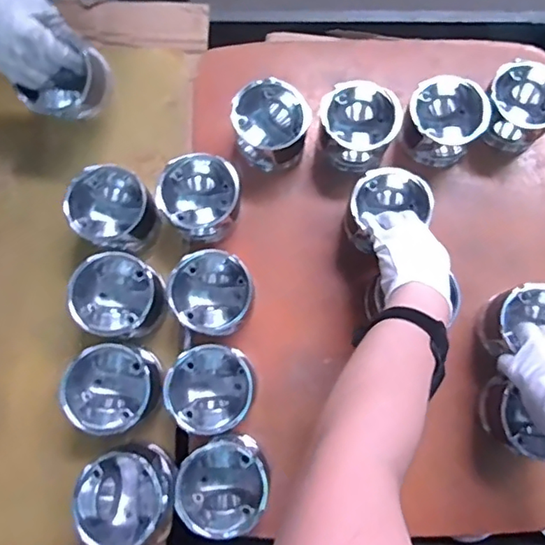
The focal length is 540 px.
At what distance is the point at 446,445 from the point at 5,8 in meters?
0.708

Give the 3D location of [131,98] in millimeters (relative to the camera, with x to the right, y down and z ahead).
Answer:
(-187, -234, 707)

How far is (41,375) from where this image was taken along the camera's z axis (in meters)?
0.695

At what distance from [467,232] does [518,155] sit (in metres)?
0.137

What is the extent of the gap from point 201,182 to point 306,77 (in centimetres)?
22.9

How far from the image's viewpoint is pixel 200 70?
0.743m

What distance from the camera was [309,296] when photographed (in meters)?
0.696

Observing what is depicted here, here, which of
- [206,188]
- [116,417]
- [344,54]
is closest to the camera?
[116,417]

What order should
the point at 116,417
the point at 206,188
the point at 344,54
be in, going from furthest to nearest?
the point at 344,54
the point at 206,188
the point at 116,417

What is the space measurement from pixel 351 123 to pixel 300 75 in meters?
0.126

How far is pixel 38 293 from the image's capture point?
2.359 ft

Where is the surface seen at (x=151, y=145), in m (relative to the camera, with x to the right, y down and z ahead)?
(-0.158, -0.171, 0.706)

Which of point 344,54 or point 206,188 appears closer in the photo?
point 206,188

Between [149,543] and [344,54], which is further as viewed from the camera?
[344,54]

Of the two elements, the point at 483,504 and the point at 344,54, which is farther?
the point at 344,54

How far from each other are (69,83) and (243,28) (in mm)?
265

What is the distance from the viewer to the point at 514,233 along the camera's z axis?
0.684 m

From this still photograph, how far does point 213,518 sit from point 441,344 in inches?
12.15

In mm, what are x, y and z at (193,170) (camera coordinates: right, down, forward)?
(-95, -126, 644)

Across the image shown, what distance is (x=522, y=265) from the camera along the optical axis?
0.672m

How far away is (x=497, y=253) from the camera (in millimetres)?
677

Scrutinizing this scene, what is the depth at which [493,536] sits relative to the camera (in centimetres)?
63.1

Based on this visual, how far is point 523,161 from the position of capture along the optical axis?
0.709m
